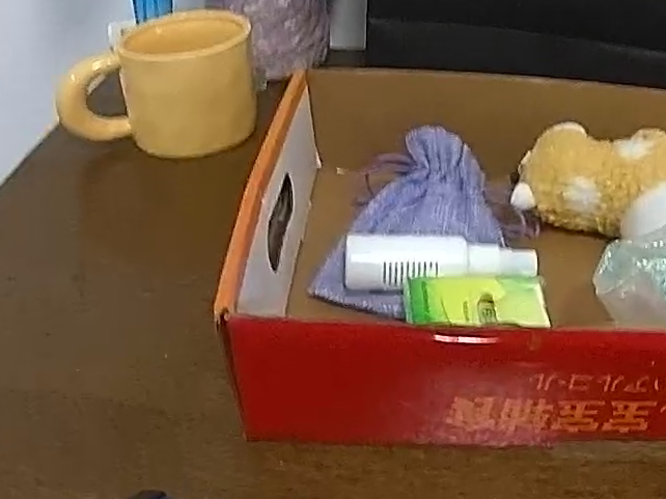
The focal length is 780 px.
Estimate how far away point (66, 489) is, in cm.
29.6
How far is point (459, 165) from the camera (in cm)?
44.7
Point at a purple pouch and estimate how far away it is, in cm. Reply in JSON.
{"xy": [428, 197], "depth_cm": 42.2}
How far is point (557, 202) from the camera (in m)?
0.423
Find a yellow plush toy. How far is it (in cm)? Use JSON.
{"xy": [603, 175], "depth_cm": 41.6}
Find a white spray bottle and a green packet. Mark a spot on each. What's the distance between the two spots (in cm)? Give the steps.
White spray bottle: at (422, 261), depth ~ 37.7 cm
Green packet: at (479, 300), depth ~ 35.8 cm
Difference across the image ~ 3.2 cm
Depth difference = 37.7 - 35.8 = 1.9 cm
Distance = sqrt(difference across the image**2 + depth difference**2) = sqrt(3.2**2 + 1.9**2) = 3.7 cm
